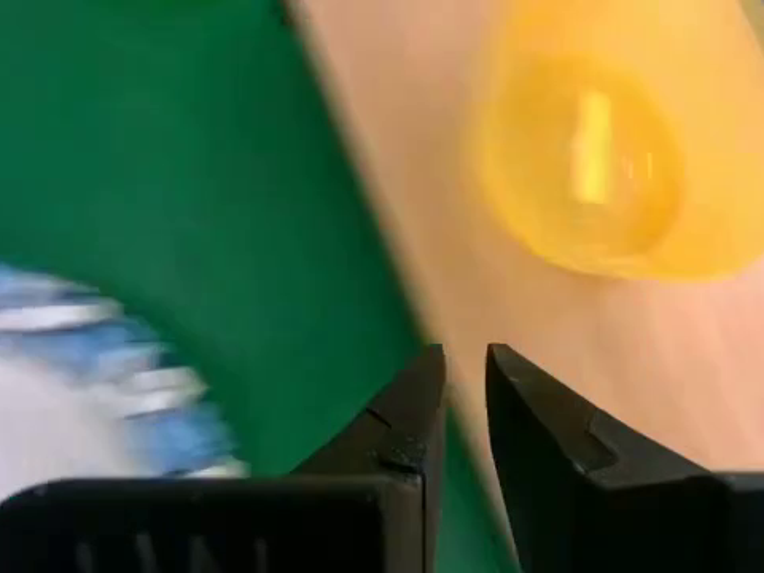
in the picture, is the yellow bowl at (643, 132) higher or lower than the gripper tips In the picture, the yellow bowl at (643, 132) appears higher than the gripper tips.
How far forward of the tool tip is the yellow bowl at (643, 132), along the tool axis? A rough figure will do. Still 11 centimetres.
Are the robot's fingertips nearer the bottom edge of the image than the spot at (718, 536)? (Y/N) N.
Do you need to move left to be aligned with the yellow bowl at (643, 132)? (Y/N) N
